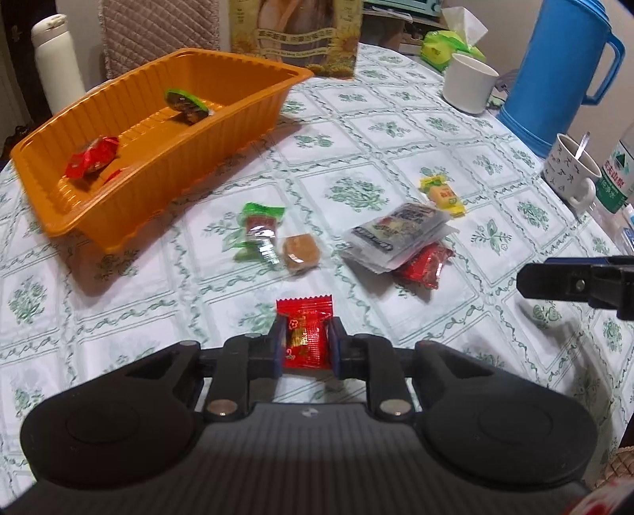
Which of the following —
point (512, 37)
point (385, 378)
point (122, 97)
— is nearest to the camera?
point (385, 378)

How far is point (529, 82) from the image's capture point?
0.314m

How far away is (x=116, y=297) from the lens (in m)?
0.174

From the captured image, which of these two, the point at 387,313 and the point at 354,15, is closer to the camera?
the point at 387,313

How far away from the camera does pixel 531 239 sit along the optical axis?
0.241 metres

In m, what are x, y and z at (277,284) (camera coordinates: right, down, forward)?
(-0.021, 0.022, 0.193)

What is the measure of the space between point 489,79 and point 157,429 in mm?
517

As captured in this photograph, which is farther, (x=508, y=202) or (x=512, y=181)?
(x=512, y=181)

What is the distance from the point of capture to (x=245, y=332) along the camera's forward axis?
17.1 centimetres

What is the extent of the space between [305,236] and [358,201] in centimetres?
7.0

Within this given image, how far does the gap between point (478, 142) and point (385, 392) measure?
396 millimetres

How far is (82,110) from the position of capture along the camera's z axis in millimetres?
231

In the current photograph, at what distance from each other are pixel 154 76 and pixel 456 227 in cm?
38.9

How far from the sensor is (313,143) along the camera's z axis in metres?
0.291

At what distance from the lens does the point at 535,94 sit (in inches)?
12.34

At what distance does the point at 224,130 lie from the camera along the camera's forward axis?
0.224 metres

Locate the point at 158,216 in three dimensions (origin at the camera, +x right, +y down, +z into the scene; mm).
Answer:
(-123, -28, 218)

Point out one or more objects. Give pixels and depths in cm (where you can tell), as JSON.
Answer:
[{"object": "green-rimmed snack", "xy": [186, 104], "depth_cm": 27.8}, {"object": "red wrapped snack", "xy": [93, 158], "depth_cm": 22.8}, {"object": "green packet", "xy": [259, 229], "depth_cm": 20.2}, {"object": "dark red packet", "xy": [423, 265], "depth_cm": 19.5}, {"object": "orange tray", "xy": [222, 130], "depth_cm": 21.9}, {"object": "clear grey packet", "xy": [400, 235]}]
